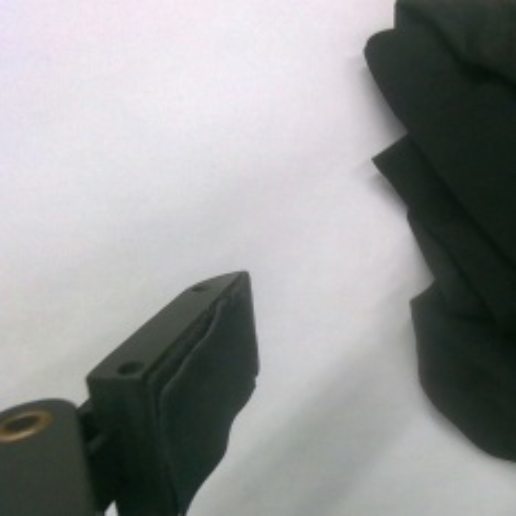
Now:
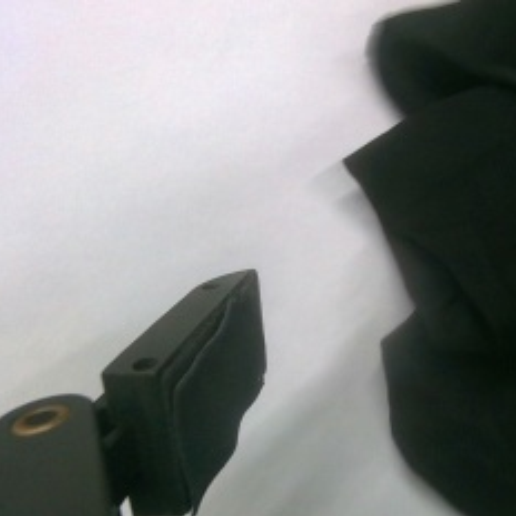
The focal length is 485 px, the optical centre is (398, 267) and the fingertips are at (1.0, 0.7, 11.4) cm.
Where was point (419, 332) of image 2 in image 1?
[439, 299]
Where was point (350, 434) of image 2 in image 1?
[384, 381]
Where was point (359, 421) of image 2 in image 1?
[392, 370]
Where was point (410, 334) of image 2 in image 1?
[433, 299]
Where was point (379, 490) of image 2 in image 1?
[410, 431]
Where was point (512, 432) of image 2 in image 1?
out of view
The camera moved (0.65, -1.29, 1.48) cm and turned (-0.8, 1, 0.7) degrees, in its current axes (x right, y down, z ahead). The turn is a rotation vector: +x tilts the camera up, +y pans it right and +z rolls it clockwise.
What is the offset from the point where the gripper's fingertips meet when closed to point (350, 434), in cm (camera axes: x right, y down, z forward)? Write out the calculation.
In image 1: (384, 381)
Lens distortion: small
Without the rotation = (384, 381) rotated by (0.8, -1, -0.7) degrees = (377, 374)
Shift in y = 374 − 434 = -60 px
Pixels from centre = 374 − 267 = 107 px
Depth = (focal length × move down − pixels from centre × move ahead) ÷ shift = (485 × (-1.29) − 107 × 1.48) ÷ (-60) = (-625.65 − 158.36) ÷ (-60) = -784.01 ÷ (-60) = 13.1 cm
Right of the camera = (x − centre x) × depth ÷ focal length = (350 − 398) × 13.1 ÷ 485 = -1.3 cm
Down from the camera = (y − centre y) × depth ÷ focal length = (434 − 267) × 13.1 ÷ 485 = 4.5 cm
Offset = (right, down, depth) − fingertips = (-1.3, 4.5, 13.1) − (1.0, 0.7, 11.4) = (-2.3, 3.8, 1.7) cm
Between the fingers? no
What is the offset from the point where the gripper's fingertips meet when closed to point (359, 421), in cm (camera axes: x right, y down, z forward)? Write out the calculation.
In image 1: (392, 370)
Lens distortion: small
Without the rotation = (392, 370) rotated by (0.8, -1, -0.7) degrees = (385, 363)
Shift in y = 363 − 421 = -58 px
Pixels from centre = 363 − 267 = 96 px
Depth = (focal length × move down − pixels from centre × move ahead) ÷ shift = (485 × (-1.29) − 96 × 1.48) ÷ (-58) = (-625.65 − 142.08) ÷ (-58) = -767.73 ÷ (-58) = 13.2 cm
Right of the camera = (x − centre x) × depth ÷ focal length = (359 − 398) × 13.2 ÷ 485 = -1.1 cm
Down from the camera = (y − centre y) × depth ÷ focal length = (421 − 267) × 13.2 ÷ 485 = 4.2 cm
Offset = (right, down, depth) − fingertips = (-1.1, 4.2, 13.2) − (1.0, 0.7, 11.4) = (-2.1, 3.5, 1.8) cm
Between the fingers? no
